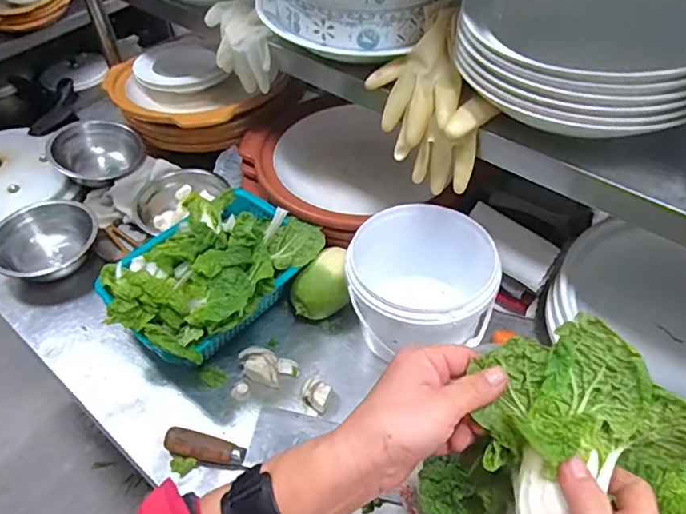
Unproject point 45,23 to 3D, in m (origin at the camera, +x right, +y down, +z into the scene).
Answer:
(-1.091, -0.856, 1.883)

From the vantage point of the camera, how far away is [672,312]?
2.417 feet

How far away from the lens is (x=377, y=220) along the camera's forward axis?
76.0 cm

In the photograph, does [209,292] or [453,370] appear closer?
[453,370]

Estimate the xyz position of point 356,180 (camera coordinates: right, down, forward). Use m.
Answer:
(0.026, -0.149, 1.014)

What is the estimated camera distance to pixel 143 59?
1.087 m

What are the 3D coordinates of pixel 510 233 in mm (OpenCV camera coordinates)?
(250, -35, 790)

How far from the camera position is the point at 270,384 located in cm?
75.2

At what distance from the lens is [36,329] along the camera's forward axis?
2.731ft

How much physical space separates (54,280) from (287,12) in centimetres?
57.3

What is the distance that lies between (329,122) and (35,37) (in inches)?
58.21

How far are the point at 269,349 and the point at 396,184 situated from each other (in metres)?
0.425

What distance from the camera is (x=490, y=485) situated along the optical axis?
1.297 feet

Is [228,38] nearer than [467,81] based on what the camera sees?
No

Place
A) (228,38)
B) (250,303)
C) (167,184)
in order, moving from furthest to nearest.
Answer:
(167,184) > (228,38) > (250,303)

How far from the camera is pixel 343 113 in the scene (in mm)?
1048

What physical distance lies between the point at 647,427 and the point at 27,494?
1625mm

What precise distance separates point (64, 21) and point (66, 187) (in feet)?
4.242

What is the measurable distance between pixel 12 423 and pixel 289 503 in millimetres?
1575

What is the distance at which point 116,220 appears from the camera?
0.967 m

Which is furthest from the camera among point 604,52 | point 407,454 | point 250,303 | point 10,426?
point 10,426

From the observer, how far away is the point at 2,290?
901 millimetres

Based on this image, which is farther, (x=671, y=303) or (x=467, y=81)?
(x=671, y=303)
